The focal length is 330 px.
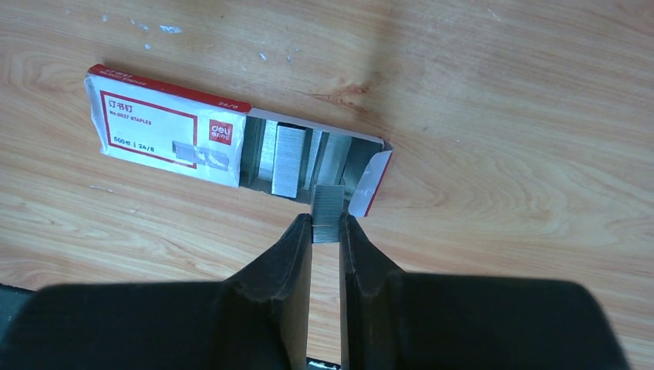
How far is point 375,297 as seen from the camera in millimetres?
41

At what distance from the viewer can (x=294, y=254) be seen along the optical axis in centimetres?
9.6

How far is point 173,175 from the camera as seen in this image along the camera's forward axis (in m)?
0.17

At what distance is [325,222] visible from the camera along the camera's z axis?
0.444 ft

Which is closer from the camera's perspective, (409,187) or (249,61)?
(249,61)

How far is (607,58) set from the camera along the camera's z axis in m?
0.12

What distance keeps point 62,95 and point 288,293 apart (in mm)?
156

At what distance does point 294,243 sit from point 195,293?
2.89 inches

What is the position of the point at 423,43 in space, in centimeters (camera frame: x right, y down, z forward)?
(3.7, -5.2, 12.3)

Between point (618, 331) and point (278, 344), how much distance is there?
23.6 cm

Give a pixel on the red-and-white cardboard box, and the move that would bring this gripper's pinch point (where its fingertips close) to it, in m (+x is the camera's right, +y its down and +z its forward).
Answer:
(166, 135), offset (-0.063, -0.039, -0.005)

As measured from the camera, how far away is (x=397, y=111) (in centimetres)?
13.8

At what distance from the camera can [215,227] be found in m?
0.19

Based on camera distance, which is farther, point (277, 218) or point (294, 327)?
point (277, 218)

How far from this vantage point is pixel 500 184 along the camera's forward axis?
5.95 inches

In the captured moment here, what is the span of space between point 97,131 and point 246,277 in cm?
11.5

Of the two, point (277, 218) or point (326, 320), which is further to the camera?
point (326, 320)

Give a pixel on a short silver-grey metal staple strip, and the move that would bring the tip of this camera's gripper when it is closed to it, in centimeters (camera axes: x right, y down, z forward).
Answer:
(327, 205), offset (0.7, -0.9, -1.5)

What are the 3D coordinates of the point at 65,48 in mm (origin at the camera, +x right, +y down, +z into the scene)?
(-110, -58, 140)
